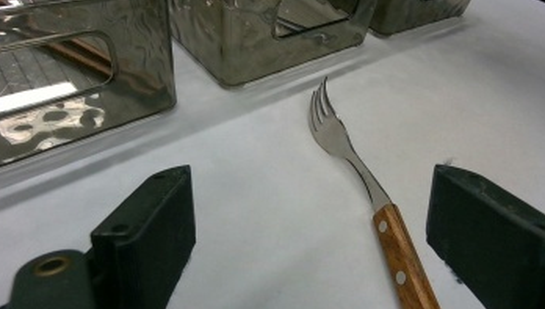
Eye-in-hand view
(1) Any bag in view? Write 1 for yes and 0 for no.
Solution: 0
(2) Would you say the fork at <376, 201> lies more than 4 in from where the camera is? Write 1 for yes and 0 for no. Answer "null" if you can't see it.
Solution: 1
